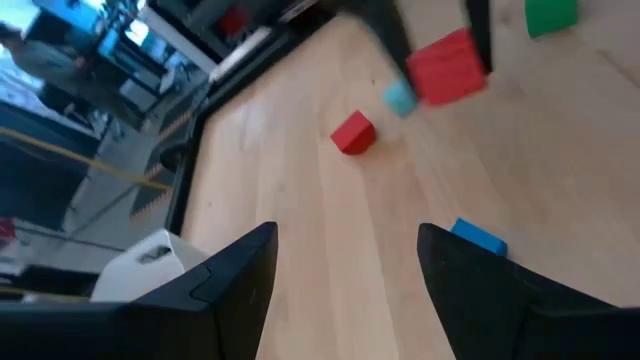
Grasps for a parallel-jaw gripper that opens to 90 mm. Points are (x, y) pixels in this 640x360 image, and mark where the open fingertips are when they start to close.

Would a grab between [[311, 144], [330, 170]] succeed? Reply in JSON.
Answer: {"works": false, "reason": "misses"}

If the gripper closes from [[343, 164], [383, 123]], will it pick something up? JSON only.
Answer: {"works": true}

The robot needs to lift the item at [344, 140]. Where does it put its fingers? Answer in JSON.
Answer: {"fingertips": [[335, 156], [372, 112]]}

